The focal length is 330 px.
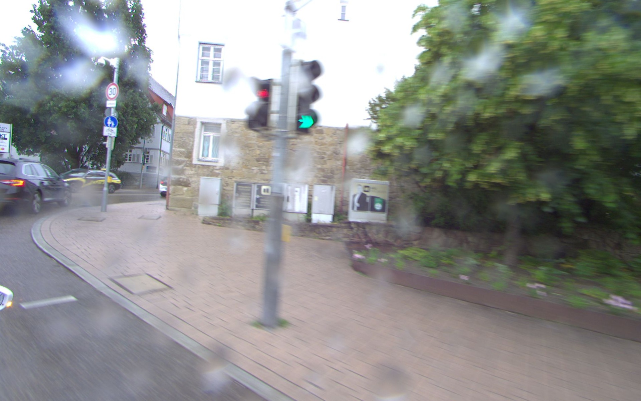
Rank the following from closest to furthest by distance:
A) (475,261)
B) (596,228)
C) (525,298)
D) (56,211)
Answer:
1. (525,298)
2. (475,261)
3. (56,211)
4. (596,228)

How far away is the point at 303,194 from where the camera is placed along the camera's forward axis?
12.6 metres

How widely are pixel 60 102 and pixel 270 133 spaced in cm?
2929

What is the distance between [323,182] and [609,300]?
9819 millimetres

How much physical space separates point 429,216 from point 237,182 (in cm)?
710

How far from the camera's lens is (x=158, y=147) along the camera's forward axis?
120ft

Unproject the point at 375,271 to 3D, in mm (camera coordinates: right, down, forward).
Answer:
(1039, 1160, 6428)

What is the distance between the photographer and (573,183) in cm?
602

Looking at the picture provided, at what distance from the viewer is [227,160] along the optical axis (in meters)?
13.3

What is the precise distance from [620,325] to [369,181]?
8.66 m

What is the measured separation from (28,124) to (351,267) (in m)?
30.8

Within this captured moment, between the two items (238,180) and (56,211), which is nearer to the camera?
(56,211)

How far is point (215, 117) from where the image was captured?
13.3 m

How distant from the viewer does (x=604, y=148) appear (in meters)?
5.62

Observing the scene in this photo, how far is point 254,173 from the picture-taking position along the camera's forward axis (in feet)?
43.7

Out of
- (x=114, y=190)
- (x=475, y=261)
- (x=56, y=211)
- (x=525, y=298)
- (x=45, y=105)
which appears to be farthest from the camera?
(x=45, y=105)

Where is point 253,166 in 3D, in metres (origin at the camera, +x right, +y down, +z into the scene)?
(-2.76, -1.68, 13.28)

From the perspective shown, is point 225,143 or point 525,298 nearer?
point 525,298

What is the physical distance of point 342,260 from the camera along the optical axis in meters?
7.80

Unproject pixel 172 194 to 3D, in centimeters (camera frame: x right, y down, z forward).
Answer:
(-598, -55, 1317)

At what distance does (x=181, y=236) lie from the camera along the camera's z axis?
8.48 meters

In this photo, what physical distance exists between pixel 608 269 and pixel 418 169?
15.1 ft

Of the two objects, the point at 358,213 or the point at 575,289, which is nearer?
the point at 575,289
